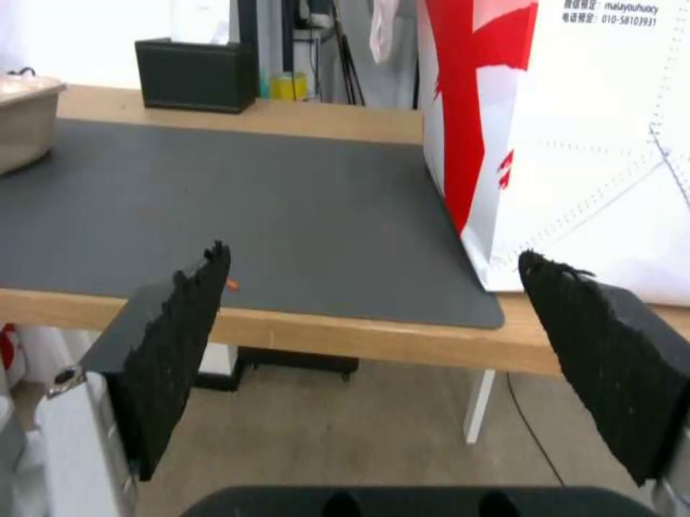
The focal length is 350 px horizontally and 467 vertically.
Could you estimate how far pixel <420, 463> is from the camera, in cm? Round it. Approximately 130 centimetres.
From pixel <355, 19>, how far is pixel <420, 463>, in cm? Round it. Approximately 256 centimetres.
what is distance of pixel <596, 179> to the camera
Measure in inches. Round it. Approximately 11 inches.
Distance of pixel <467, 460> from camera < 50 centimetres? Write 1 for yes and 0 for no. 0
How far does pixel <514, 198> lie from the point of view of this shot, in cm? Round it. Approximately 28 centimetres.
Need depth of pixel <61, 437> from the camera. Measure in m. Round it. Approximately 0.06 metres.
